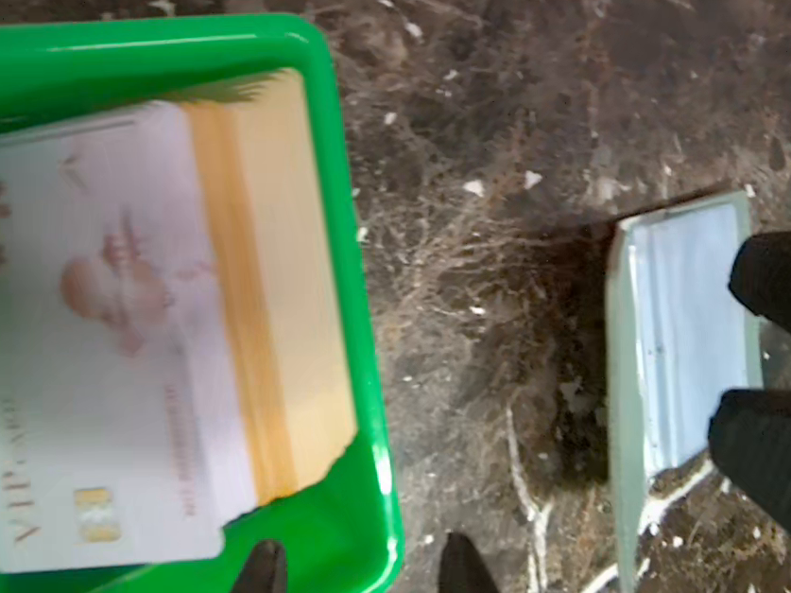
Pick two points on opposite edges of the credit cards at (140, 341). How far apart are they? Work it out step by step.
Physical span ≈ 9.0 cm
Edge pixels: (102, 112), (178, 561)
Apparent span = sqrt((178 - 102)^2 + (561 - 112)^2) = 455 px
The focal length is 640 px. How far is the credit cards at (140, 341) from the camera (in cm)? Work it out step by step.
Depth = focal length * physical span / apparent span = 640 * 9.0 / 455 = 12.7 cm
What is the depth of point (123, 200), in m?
0.129
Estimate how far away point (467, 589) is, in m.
0.079
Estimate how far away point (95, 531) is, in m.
0.137
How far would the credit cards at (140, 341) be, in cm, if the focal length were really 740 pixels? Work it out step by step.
Depth = focal length * physical span / apparent span = 740 * 9.0 / 455 = 14.6 cm
